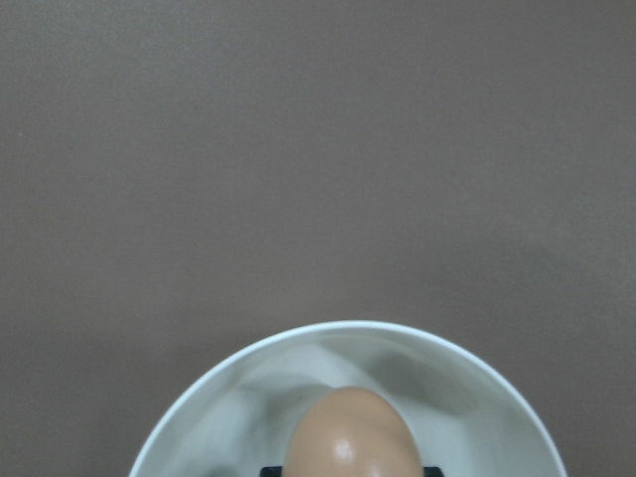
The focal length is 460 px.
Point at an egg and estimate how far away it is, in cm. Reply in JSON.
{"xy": [347, 433], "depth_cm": 12.7}
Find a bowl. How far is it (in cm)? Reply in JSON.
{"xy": [199, 397], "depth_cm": 12.6}
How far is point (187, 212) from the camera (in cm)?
16.4
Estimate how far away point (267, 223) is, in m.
0.166
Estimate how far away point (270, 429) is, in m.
0.157
